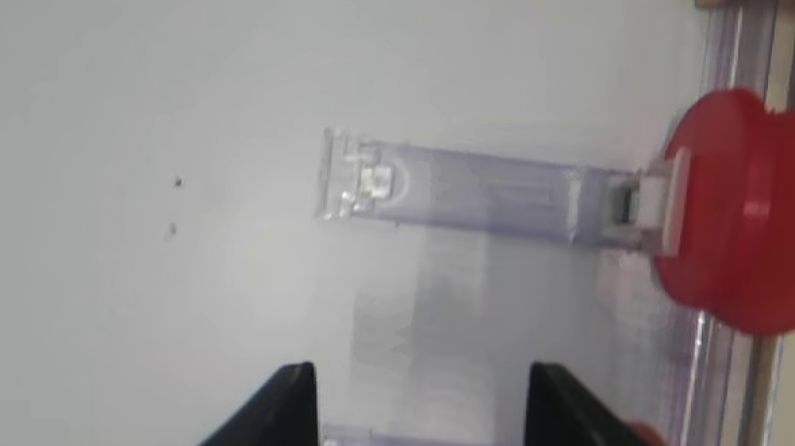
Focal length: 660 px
What about the tomato slices seen at (755,231), within 30cm of the jaw tips? Reply YES or NO.
=> YES
